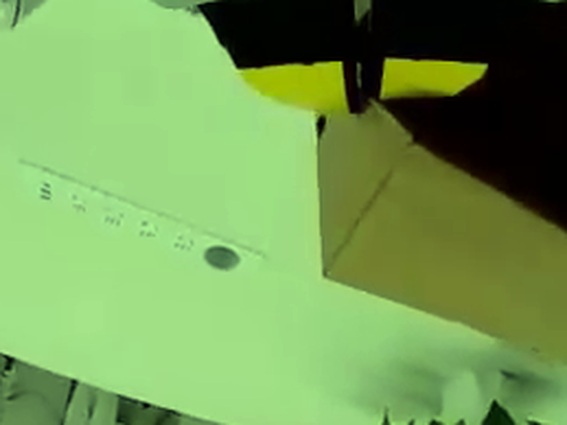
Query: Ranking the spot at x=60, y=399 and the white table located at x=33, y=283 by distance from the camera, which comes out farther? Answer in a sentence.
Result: The spot at x=60, y=399 is further away.
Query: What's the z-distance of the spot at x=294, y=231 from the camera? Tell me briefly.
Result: Looks like 18.3 in.
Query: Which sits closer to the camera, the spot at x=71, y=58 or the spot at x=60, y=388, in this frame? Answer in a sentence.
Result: The spot at x=71, y=58 is closest.
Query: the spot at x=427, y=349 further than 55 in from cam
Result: no
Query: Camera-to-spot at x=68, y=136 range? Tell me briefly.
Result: 15.9 in, roughly.
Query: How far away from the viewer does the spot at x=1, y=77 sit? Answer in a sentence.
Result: The camera is 14.0 in from the spot at x=1, y=77.
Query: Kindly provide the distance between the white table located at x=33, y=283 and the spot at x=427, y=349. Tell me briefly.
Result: Around 23.0 in, point to point.
